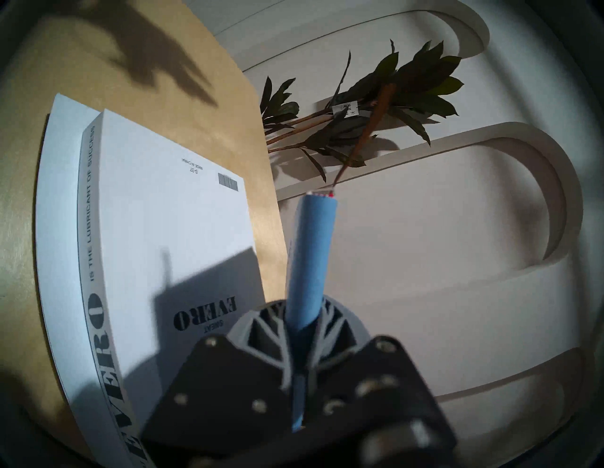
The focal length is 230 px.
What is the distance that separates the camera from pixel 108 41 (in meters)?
0.16

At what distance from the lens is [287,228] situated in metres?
1.56

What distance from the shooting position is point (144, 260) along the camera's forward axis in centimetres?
12.5

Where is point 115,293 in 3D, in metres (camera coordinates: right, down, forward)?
(-0.093, 0.030, 0.105)

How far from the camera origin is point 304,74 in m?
1.66

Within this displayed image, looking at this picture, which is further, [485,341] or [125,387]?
[485,341]

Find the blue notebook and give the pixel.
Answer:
[312,255]

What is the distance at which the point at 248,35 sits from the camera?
1.72 meters

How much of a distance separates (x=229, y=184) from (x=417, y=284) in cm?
130.6

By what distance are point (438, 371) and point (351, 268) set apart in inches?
27.73

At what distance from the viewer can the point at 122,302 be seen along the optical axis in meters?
0.11

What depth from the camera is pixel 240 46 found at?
1.73 metres

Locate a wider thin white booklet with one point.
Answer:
(55, 195)

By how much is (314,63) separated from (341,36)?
333 mm

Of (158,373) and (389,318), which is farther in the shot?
(389,318)

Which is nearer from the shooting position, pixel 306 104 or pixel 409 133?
pixel 409 133

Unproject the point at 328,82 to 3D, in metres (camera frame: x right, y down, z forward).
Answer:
(0.216, -1.100, 1.576)

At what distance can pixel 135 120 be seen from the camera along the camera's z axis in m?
0.19

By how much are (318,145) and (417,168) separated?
2.136 ft
